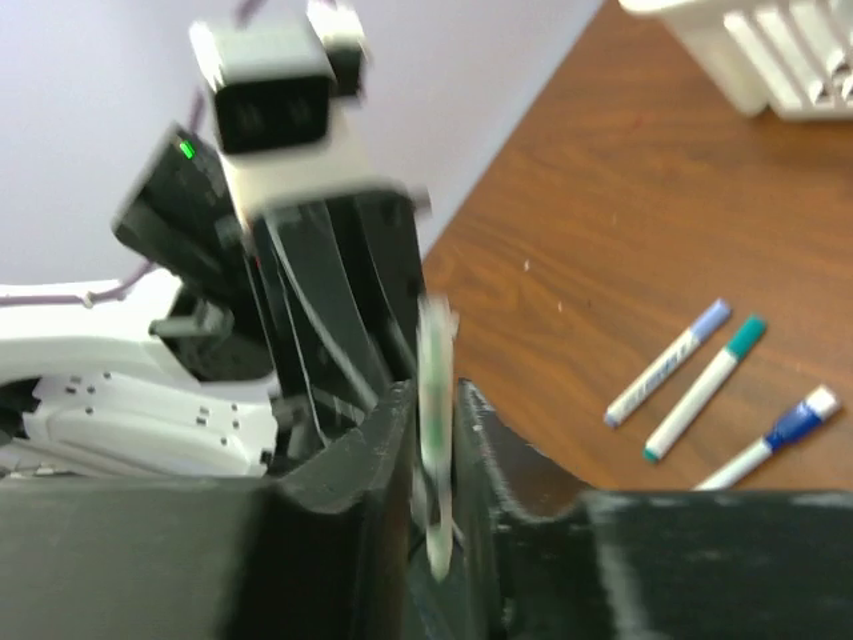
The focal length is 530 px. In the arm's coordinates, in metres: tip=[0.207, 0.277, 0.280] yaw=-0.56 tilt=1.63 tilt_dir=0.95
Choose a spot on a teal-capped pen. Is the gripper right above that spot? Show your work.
Teal-capped pen: at (729, 356)
Going straight down, the gripper lands at: (788, 601)
Error right in the picture: about 0.032 m, after correcting for the viewing angle (in raw pixels, the point is left of the landing spot)
Error up in the picture: about 0.146 m
Picture right, in the arm's axes = (cos(yaw), sin(yaw)) = (cos(-0.56), sin(-0.56)) = (0.847, -0.531)
Picture up, in the arm's axes = (-sin(yaw), cos(yaw)) = (0.531, 0.847)
Move = error right * picture right + error up * picture up = 0.032 * (0.847, -0.531) + 0.146 * (0.531, 0.847) = (0.105, 0.107) m
New position = tip + move = (0.207, 0.277) + (0.105, 0.107) = (0.312, 0.384) m
Distance to move = sqrt(0.105^2 + 0.107^2) = 0.150 m
Lined up (within 0.02 m)? 0.150 >= 0.02, so no
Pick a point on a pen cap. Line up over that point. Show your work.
Pen cap: at (753, 327)
Going straight down, the gripper lands at: (788, 601)
Error right in the picture: about 0.055 m, after correcting for the viewing angle (in raw pixels, the point is left of the landing spot)
Error up in the picture: about 0.159 m
Picture right, in the arm's axes = (cos(yaw), sin(yaw)) = (cos(-0.56), sin(-0.56)) = (0.847, -0.531)
Picture up, in the arm's axes = (-sin(yaw), cos(yaw)) = (0.531, 0.847)
Move = error right * picture right + error up * picture up = 0.055 * (0.847, -0.531) + 0.159 * (0.531, 0.847) = (0.131, 0.105) m
New position = tip + move = (0.207, 0.277) + (0.131, 0.105) = (0.338, 0.382) m
Distance to move = sqrt(0.131^2 + 0.105^2) = 0.168 m
Lined up before moving (within 0.02 m)? 0.168 >= 0.02, so no
